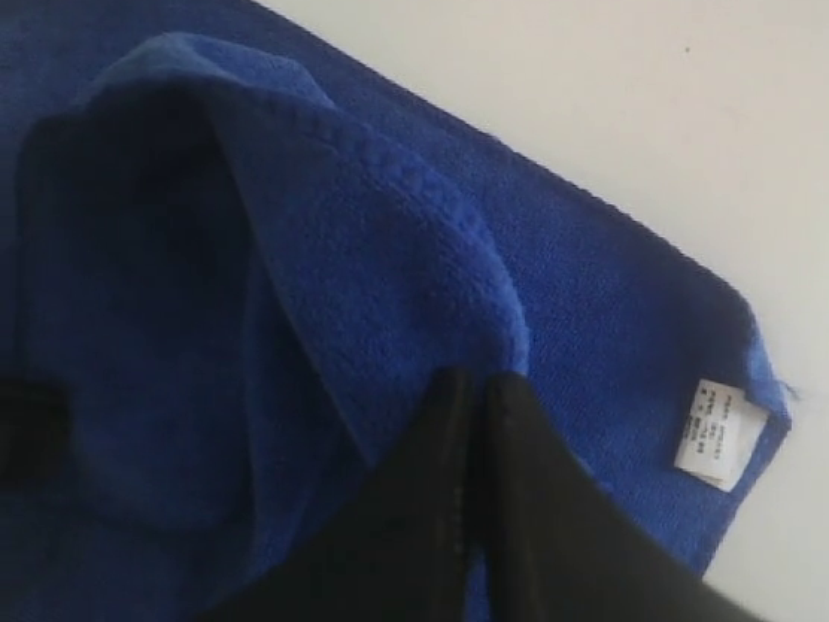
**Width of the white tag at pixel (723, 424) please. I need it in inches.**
0.8 in

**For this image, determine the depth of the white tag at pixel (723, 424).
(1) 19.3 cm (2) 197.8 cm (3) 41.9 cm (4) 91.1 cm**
1

